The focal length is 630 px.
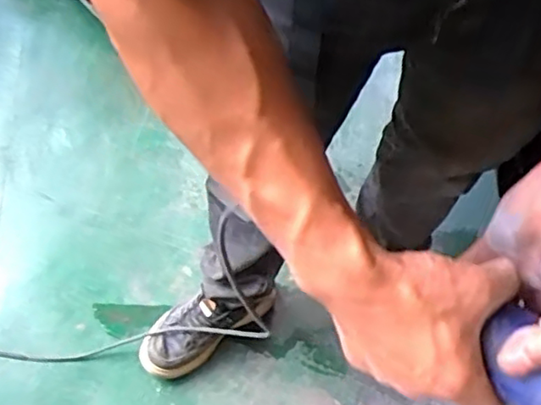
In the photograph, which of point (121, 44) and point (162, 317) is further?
point (162, 317)

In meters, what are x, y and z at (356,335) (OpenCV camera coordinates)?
(0.050, 0.080, 0.383)

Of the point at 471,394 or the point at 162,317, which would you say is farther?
the point at 162,317

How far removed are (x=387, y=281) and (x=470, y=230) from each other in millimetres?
919

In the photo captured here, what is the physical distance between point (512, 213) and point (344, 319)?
0.398 feet

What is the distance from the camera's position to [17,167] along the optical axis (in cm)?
125.4

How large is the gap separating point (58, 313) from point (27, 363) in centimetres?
11.0

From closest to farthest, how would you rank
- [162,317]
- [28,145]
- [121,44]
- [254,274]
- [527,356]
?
[121,44]
[527,356]
[254,274]
[162,317]
[28,145]

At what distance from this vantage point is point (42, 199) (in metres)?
1.217

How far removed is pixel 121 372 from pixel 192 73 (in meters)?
0.839

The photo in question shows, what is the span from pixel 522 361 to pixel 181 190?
96.2cm

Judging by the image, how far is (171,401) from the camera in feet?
3.422

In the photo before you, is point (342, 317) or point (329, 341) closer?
point (342, 317)

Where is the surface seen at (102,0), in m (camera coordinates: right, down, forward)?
(-0.086, -0.103, 0.315)

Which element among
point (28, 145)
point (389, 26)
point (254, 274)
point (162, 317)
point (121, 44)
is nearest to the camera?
point (121, 44)

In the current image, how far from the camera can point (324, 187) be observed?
0.350m

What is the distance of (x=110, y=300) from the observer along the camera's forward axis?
3.704 feet

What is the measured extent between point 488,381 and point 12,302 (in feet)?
3.100

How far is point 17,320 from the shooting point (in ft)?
3.580

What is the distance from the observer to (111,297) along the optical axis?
1.130 meters

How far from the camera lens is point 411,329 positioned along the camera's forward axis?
0.366m

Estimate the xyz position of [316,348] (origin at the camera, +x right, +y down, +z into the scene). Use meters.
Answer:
(0.079, 0.258, 1.117)

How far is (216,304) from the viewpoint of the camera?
3.388 feet
